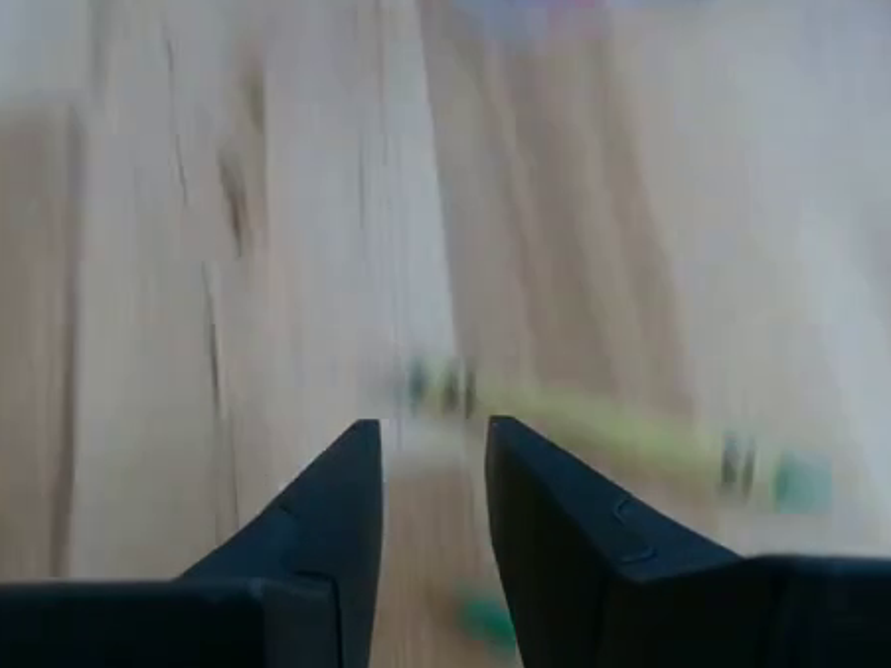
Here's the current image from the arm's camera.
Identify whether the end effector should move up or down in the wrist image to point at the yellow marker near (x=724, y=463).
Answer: Down.
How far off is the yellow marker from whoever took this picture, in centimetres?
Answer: Around 14.0 centimeters.
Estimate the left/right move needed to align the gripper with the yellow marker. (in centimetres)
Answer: 6.7 centimeters right.
